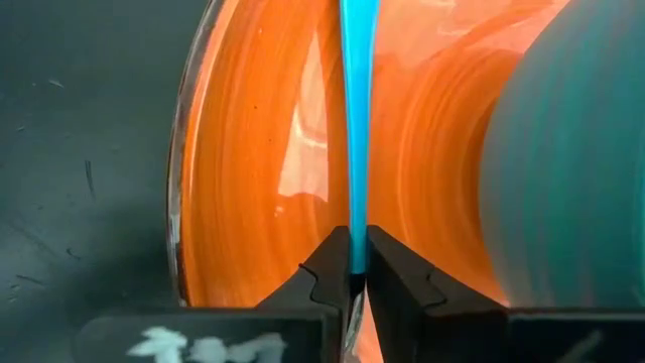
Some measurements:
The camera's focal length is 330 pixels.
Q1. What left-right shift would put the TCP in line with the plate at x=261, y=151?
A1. 28 millimeters left

